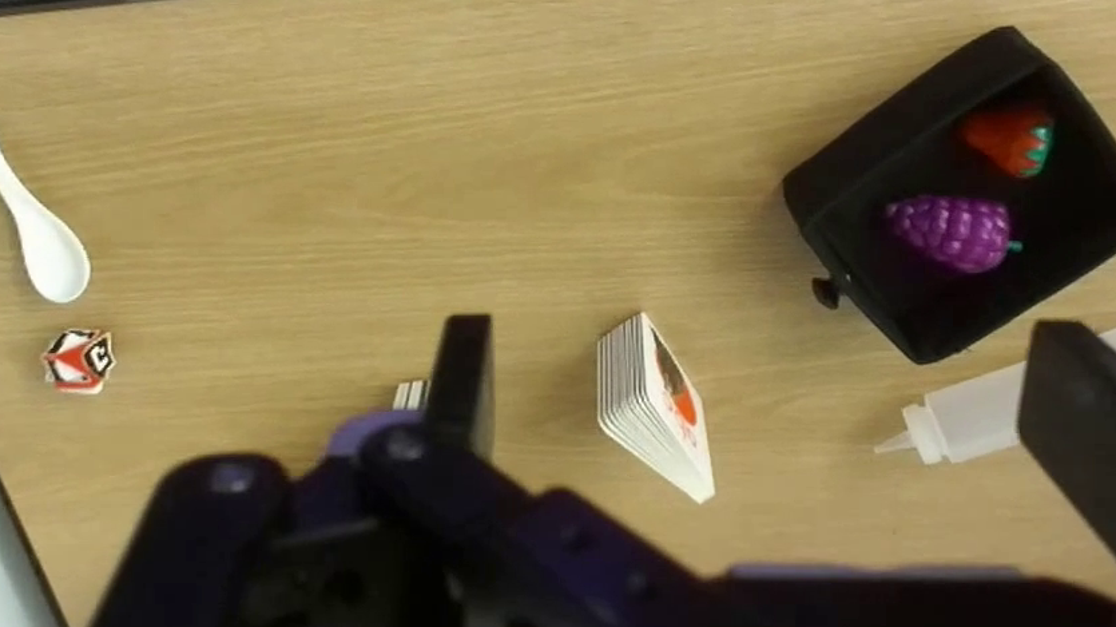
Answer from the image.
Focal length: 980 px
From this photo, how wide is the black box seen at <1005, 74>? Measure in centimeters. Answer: About 20.4 cm across.
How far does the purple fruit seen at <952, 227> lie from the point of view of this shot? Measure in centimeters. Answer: Estimated at 61.6 cm.
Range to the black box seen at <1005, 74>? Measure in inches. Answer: About 21.4 in from the camera.
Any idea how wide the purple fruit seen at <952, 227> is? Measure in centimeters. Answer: It's about 4.3 cm across.
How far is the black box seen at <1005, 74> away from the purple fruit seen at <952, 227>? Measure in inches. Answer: About 4.4 in, straight-line.
